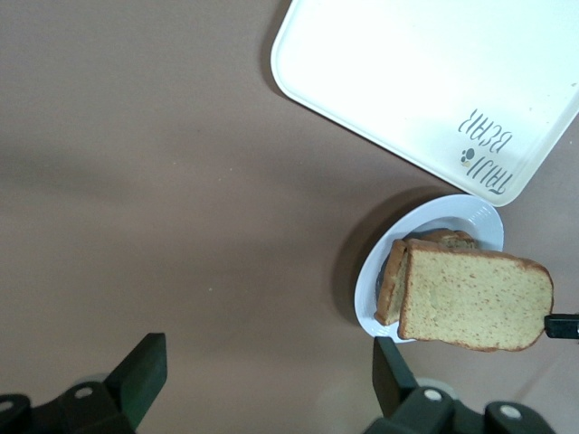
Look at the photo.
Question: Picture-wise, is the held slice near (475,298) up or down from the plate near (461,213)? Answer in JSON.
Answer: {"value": "down"}

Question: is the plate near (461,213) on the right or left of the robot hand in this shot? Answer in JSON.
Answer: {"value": "right"}

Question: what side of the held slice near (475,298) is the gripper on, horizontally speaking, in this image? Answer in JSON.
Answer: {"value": "left"}

